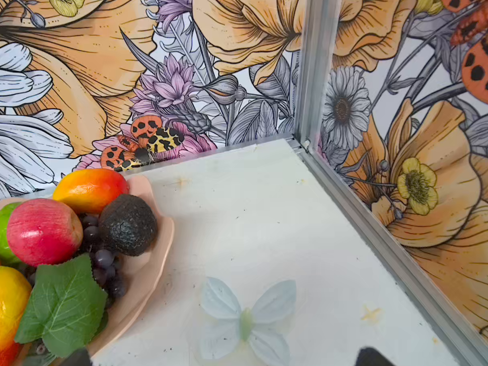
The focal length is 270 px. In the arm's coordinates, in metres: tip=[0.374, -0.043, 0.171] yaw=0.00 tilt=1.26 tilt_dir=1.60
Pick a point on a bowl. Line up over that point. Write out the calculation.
Bowl: at (160, 254)
Spot straight below the gripper: below the picture
Gap right in the picture ≈ -0.073 m
Gap up in the picture ≈ 0.136 m
Picture right, in the arm's axes = (cos(yaw), sin(yaw)) = (cos(0.00), sin(0.00)) = (1.000, 0.000)
Picture up, in the arm's axes = (-sin(yaw), cos(yaw)) = (0.000, 1.000)
Move = gap right * picture right + gap up * picture up = -0.073 * (1.000, 0.000) + 0.136 * (0.000, 1.000) = (-0.073, 0.136) m
Goal = tip + move = (0.374, -0.043) + (-0.073, 0.136) = (0.301, 0.093) m
Distance to move = sqrt((-0.073)^2 + 0.136^2) = 0.154 m
Lined up to begin with (within 0.02 m)? 0.154 >= 0.02, so no
